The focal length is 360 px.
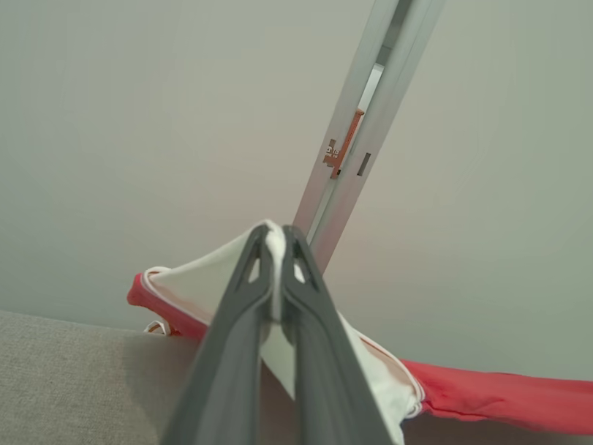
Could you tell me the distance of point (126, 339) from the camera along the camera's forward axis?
0.243m

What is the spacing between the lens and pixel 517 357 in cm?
79.4

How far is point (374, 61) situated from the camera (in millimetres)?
466

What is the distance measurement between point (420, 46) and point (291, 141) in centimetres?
20.2

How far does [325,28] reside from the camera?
43.4 cm

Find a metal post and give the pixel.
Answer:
[359,111]

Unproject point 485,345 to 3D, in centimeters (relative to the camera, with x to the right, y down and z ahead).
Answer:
(37.8, 24.8, 75.0)

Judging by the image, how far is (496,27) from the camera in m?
0.475

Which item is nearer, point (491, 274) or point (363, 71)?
point (363, 71)

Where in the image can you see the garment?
[527, 405]

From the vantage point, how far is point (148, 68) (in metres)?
0.405

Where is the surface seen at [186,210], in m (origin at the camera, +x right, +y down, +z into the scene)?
(-0.155, -0.018, 0.492)

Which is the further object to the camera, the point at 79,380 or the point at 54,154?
the point at 54,154

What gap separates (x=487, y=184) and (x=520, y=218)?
0.104 m

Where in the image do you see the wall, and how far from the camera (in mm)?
(15, 111), 388 mm

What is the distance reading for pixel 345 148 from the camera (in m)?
0.509

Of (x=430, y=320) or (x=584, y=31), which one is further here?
(x=430, y=320)

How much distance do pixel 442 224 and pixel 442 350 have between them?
0.289 meters

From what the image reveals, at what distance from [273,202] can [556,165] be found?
0.455 metres

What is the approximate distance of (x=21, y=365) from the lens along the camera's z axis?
0.188 meters
